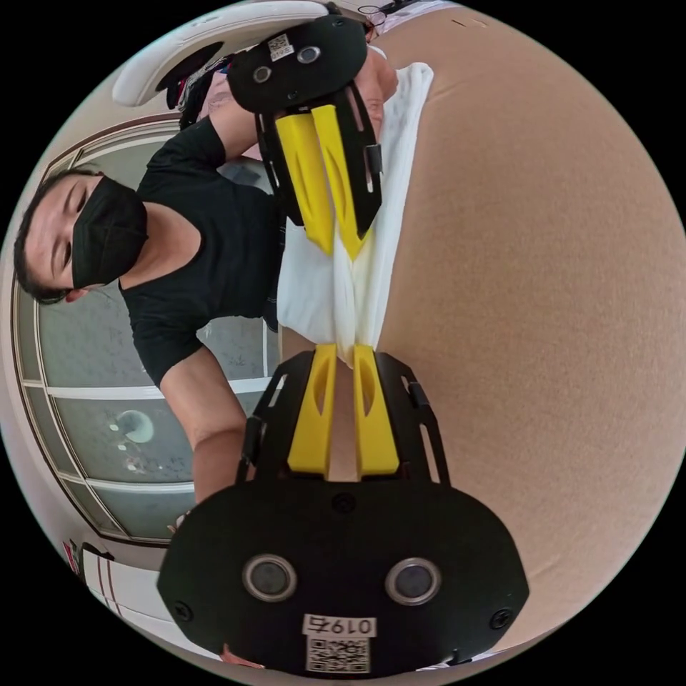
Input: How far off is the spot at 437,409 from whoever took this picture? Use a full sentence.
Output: The camera's distance to the spot at 437,409 comes out to 21.2 cm.
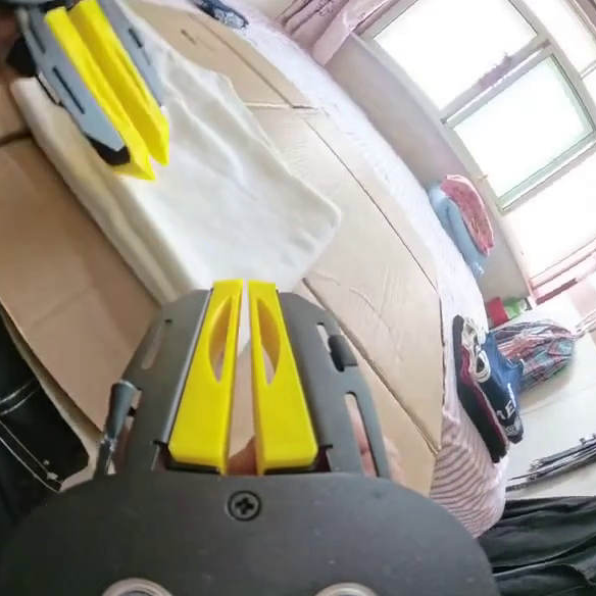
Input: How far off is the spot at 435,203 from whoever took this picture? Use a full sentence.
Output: The camera's distance to the spot at 435,203 comes out to 193.2 cm.
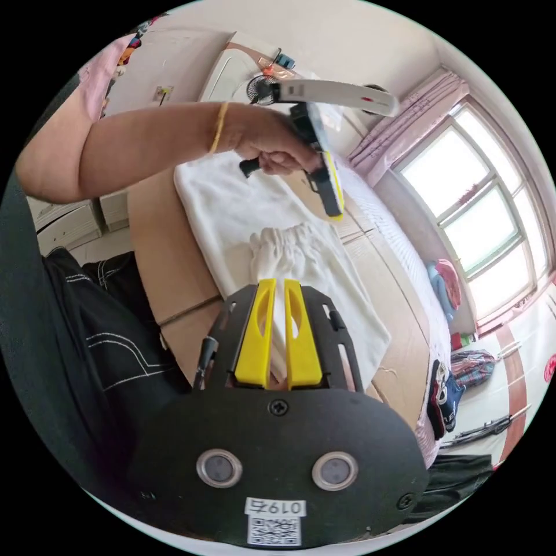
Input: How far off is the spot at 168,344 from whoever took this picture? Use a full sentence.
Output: The camera's distance to the spot at 168,344 comes out to 18.0 cm.
